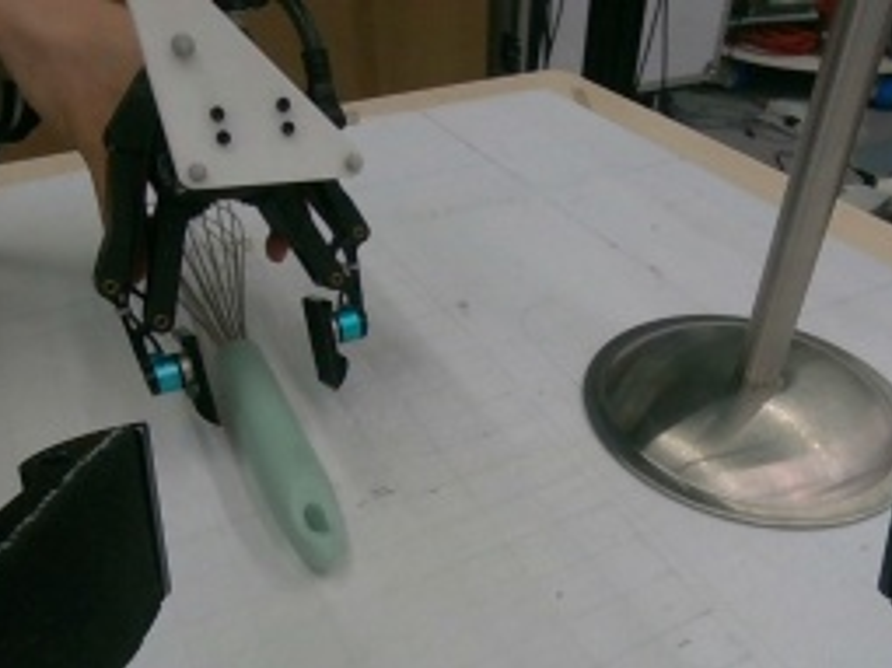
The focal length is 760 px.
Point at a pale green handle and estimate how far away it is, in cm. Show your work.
Pixel: (257, 417)
Edge pixels: (252, 470), (307, 441)
Apparent size = sqrt((307 - 252)**2 + (470 - 441)**2) = 62 px
Actual size ~ 2.4 cm
Distance from the camera = focal length * actual size / apparent size = 760 * 2.4 / 62 = 29.4 cm
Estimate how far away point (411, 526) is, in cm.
29.4
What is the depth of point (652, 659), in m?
0.249
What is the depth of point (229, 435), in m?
0.335
